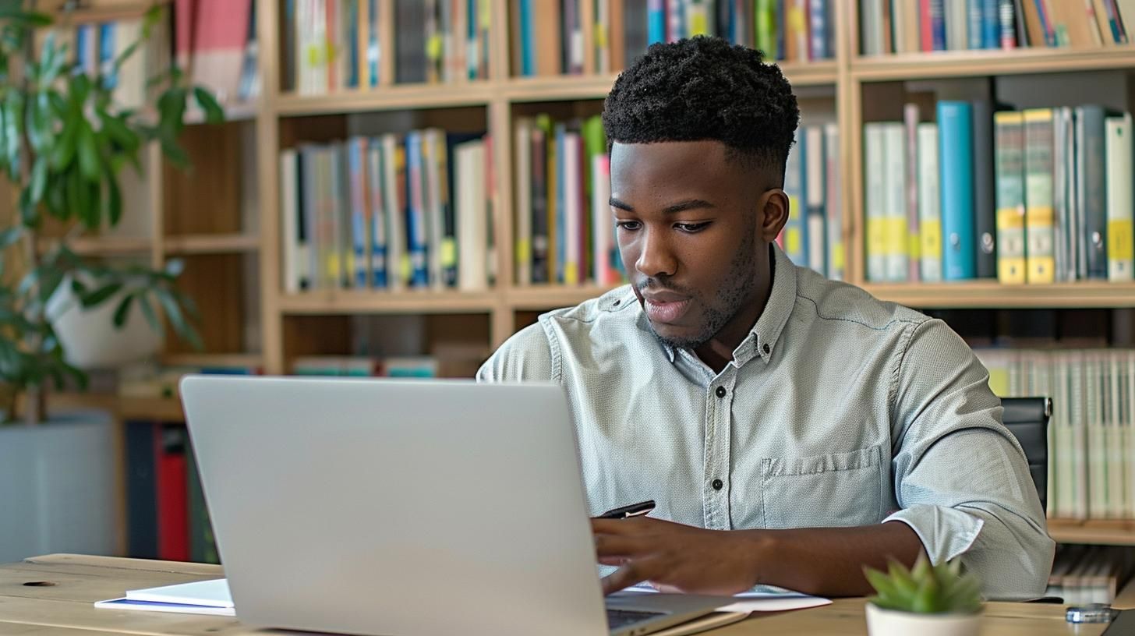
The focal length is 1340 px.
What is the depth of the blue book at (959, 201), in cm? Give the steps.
Opposite edges: (954, 101), (959, 280)
Physical size ≈ 32.7 cm
Apparent size = √((959 - 954)² + (280 - 101)²) = 179 px
Distance = focal length · physical size / apparent size = 1340 · 32.7 / 179 = 244.8 cm
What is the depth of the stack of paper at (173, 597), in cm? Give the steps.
Opposite edges: (95, 602), (235, 610)
Physical size ≈ 13.0 cm
Apparent size = √((235 - 95)² + (610 - 602)²) = 140 px
Distance = focal length · physical size / apparent size = 1340 · 13.0 / 140 = 124.4 cm
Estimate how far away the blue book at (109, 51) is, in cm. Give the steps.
Opposite edges: (107, 22), (109, 87)
Physical size ≈ 15.6 cm
Apparent size = √((109 - 107)² + (87 - 22)²) = 65 px
Distance = focal length · physical size / apparent size = 1340 · 15.6 / 65 = 321.6 cm
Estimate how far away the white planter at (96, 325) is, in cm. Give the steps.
Opposite edges: (53, 327), (162, 327)
Physical size ≈ 24.3 cm
Apparent size = 162 - 53 = 109 px
Distance = focal length · physical size / apparent size = 1340 · 24.3 / 109 = 298.7 cm
